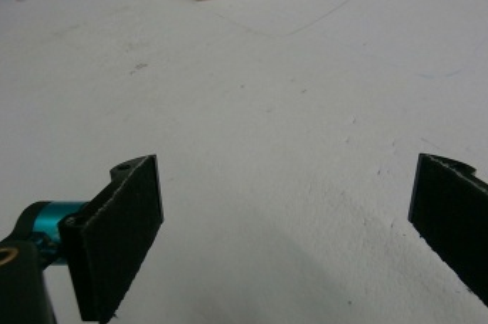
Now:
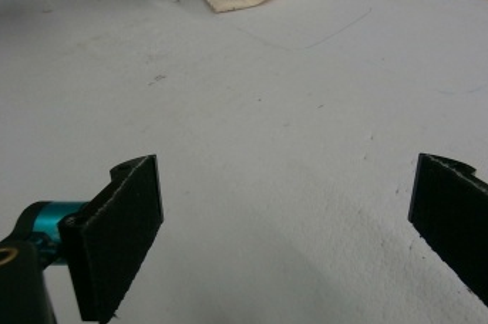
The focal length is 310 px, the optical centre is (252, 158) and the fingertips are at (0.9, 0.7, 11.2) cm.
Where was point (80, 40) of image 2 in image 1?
[57, 29]
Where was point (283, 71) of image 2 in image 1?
[266, 58]
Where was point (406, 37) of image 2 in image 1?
[387, 23]
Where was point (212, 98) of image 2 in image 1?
[195, 86]
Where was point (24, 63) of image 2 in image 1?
out of view
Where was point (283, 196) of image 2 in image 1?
[267, 180]
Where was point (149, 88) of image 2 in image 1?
[130, 77]
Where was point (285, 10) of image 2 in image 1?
out of view
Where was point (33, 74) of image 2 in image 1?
[9, 64]
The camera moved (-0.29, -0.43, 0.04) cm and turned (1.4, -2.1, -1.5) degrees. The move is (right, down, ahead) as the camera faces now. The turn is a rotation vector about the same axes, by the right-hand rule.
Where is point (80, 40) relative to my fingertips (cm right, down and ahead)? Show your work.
Match in image 1: (57, 29)
Lens distortion: small
Without the rotation = (57, 29) rotated by (-1.4, 2.1, 1.5) degrees = (78, 36)
Shift in y = 36 - 40 = -4 px, too small to triangulate
Depth by eye ~ 28.2 cm
Right of the camera ~ -15.8 cm
Down from the camera ~ -10.9 cm
From the fingertips = (right, down, depth) - fingertips = (-15.8, -10.9, 28.2) - (0.9, 0.7, 11.2) = (-16.7, -11.6, 17.0) cm
Between the fingers? no
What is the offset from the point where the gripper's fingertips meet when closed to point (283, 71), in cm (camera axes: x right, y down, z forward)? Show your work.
Match in image 1: (266, 58)
Lens distortion: small
Without the rotation = (266, 58) rotated by (-1.4, 2.1, 1.5) degrees = (280, 67)
Shift in y = 67 - 71 = -4 px, too small to triangulate
Depth by eye ~ 24.8 cm
Right of the camera = (x - centre x) * depth / focal length = (283 - 252) * 24.8 / 310 = 2.5 cm
Down from the camera = (y - centre y) * depth / focal length = (71 - 158) * 24.8 / 310 = -7.0 cm
From the fingertips = (right, down, depth) - fingertips = (2.5, -7.0, 24.8) - (0.9, 0.7, 11.2) = (1.6, -7.7, 13.6) cm
Between the fingers? no
